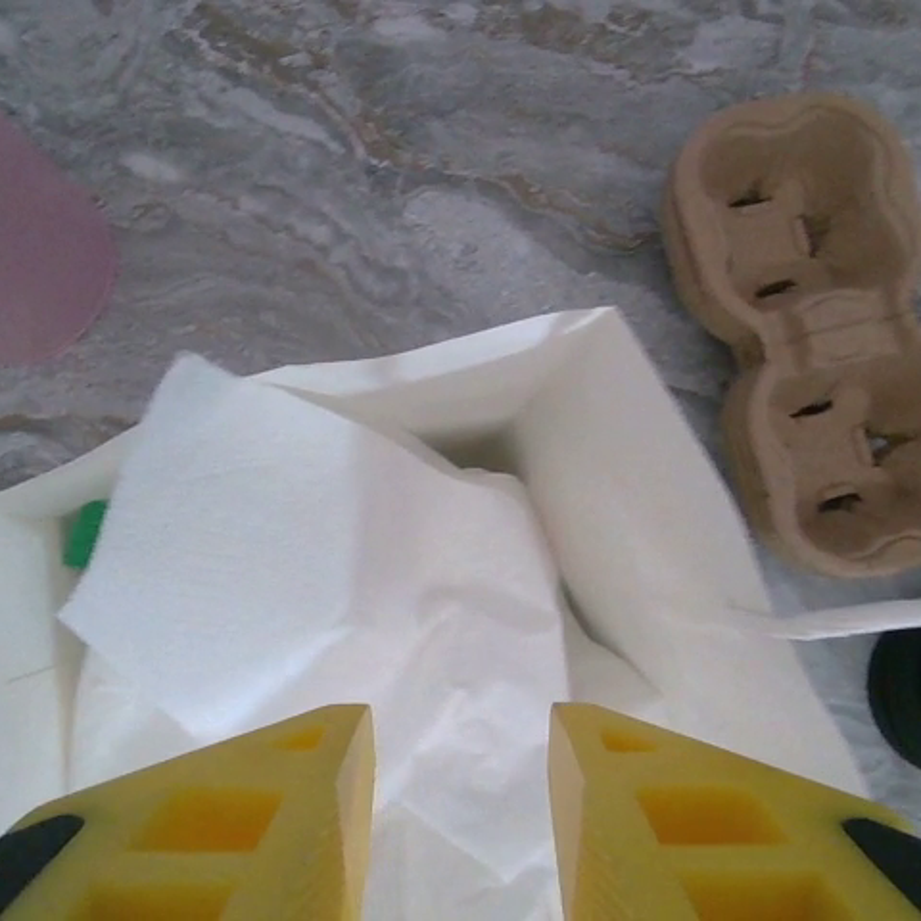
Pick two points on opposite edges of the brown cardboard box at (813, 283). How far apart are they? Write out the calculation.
Physical size ≈ 21.3 cm
Opposite edges: (759, 101), (899, 568)
Size in pixels = sqrt((899 - 759)^2 + (568 - 101)^2) = 488 px
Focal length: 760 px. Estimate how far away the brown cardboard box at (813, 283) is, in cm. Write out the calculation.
Distance = focal length * physical size / size in pixels = 760 * 21.3 / 488 = 33.2 cm
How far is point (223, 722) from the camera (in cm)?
15.6
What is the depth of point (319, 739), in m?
0.079
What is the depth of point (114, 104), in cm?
39.9
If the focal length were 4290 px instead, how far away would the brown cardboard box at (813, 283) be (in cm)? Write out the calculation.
Distance = focal length * physical size / size in pixels = 4290 * 21.3 / 488 = 187.2 cm
